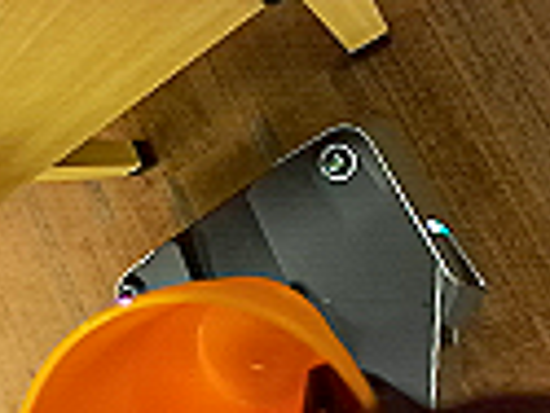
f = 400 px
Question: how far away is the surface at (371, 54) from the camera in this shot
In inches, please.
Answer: Roughly 31.6 inches from the viewpoint.

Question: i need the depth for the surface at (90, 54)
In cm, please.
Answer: Looks like 20.1 centimetres.

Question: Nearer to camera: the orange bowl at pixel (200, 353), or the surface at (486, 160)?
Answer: The orange bowl at pixel (200, 353) is nearer the lens.

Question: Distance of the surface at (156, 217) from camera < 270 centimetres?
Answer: yes

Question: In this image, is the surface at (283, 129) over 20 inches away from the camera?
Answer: yes

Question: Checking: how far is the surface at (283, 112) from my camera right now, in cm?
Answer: Its depth is about 91.1 centimetres.

